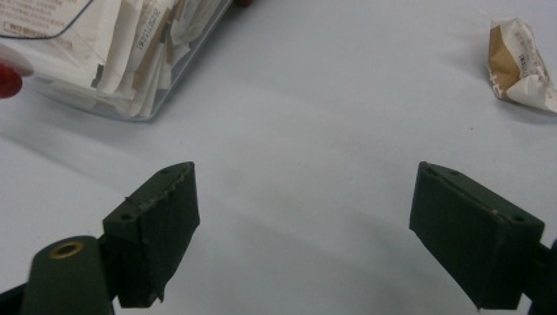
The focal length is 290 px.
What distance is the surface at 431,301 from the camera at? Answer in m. 0.103m.
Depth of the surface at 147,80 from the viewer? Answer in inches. 5.5in.
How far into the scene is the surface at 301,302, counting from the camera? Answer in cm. 10.4cm.
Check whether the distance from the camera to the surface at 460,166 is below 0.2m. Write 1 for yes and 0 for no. 1
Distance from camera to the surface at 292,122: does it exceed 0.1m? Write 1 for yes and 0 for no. 1
